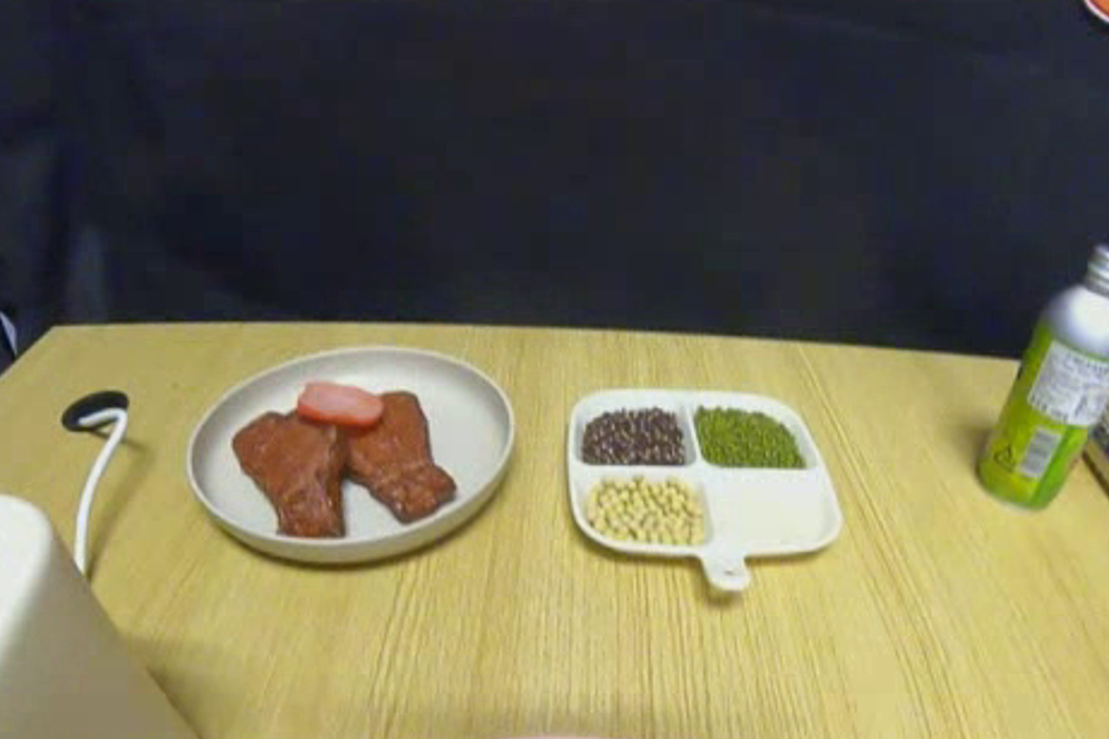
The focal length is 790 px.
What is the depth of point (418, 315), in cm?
77.0
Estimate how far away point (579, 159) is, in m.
0.64
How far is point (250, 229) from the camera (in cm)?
72.0
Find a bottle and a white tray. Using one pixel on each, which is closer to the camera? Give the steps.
Bottle: at (1078, 344), depth ≈ 40.3 cm
White tray: at (769, 507), depth ≈ 45.6 cm
Comparison: 40.3 < 45.6
Answer: bottle
